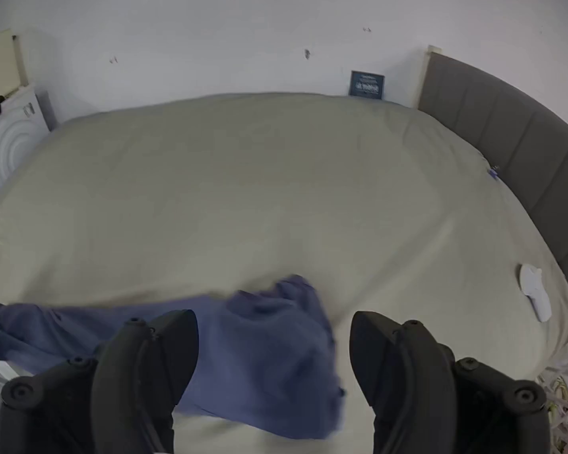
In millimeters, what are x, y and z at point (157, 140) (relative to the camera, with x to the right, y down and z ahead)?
(-377, -255, 573)

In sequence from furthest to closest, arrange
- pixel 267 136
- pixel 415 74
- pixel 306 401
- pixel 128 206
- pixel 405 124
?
pixel 415 74
pixel 405 124
pixel 267 136
pixel 128 206
pixel 306 401

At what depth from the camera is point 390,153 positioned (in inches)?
21.45

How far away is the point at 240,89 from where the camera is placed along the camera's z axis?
3.030ft

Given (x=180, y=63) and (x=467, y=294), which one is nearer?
(x=467, y=294)

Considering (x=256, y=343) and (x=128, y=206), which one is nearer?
(x=256, y=343)

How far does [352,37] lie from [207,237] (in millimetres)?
1054

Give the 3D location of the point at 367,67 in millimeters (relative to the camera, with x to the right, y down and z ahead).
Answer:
(411, -758, 857)

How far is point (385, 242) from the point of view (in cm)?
35.9

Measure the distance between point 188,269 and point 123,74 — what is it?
3.831ft

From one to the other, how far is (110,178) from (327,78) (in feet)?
3.233

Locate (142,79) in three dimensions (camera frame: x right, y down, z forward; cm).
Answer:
(-70.5, -72.9, 81.5)

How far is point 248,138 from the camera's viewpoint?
1.874 ft

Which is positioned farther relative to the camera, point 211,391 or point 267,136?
point 267,136

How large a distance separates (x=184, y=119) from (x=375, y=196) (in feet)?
2.164

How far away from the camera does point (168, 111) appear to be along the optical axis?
0.757m

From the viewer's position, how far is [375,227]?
38.0 cm

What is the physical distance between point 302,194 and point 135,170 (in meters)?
0.413

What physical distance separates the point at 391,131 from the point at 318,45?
1.840 feet

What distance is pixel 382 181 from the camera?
1.521 feet

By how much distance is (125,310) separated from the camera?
0.808 feet

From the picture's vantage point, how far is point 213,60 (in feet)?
2.645

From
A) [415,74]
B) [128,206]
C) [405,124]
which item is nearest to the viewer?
[128,206]
